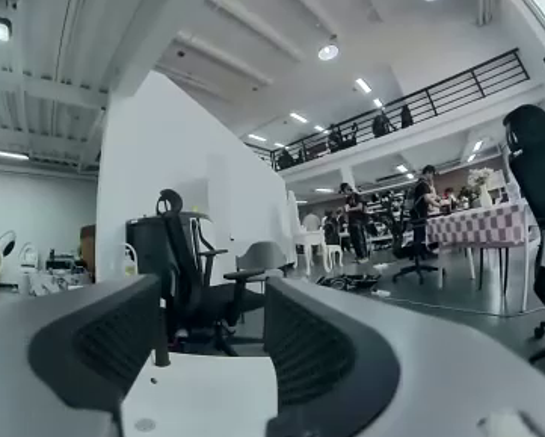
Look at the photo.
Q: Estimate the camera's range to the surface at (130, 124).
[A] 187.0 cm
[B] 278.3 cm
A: A
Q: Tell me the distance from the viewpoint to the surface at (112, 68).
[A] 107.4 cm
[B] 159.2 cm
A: B
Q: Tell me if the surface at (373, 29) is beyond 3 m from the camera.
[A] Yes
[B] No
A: A
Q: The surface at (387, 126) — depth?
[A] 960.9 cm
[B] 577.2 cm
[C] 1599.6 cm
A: B
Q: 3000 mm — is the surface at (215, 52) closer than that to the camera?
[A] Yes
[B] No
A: B
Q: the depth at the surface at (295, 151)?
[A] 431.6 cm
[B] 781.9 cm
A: B
